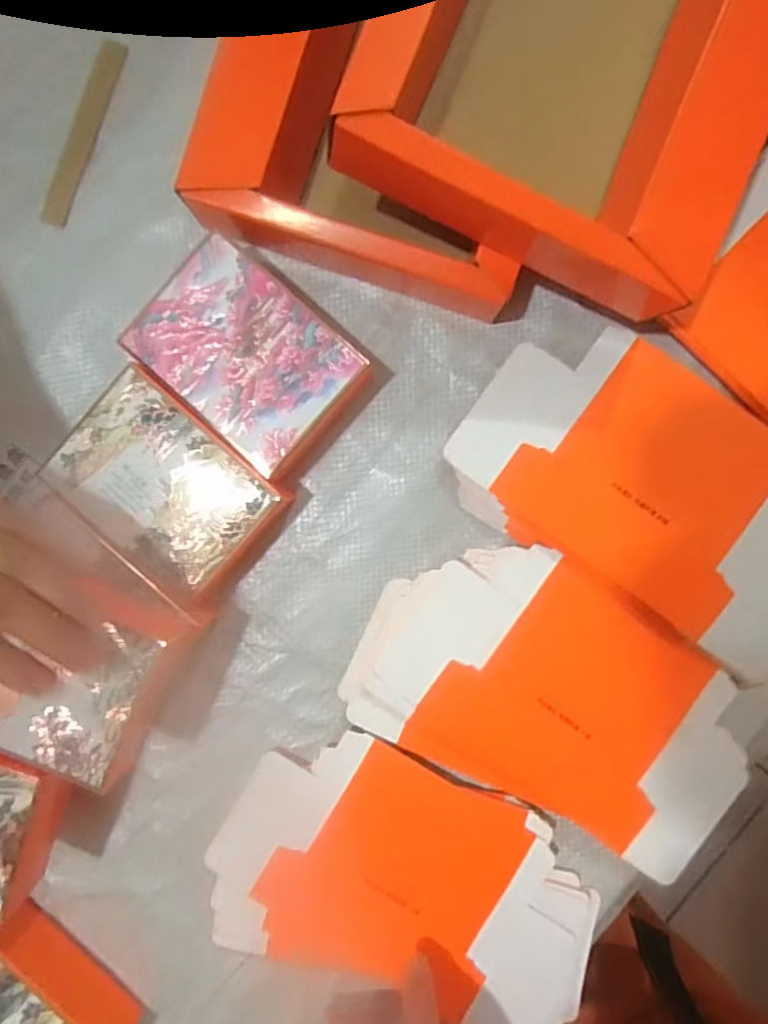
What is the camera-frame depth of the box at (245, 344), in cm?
40.8
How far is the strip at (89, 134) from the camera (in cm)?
43.4
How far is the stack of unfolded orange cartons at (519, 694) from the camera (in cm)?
42.4
